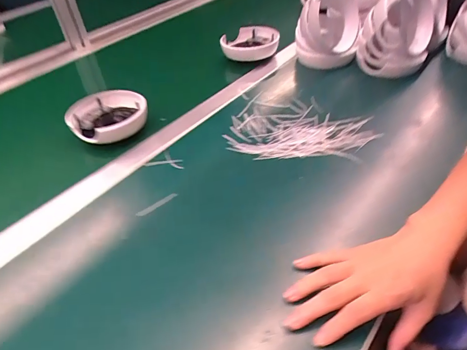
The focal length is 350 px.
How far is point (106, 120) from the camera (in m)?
0.538
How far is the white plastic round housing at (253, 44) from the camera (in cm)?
77.2
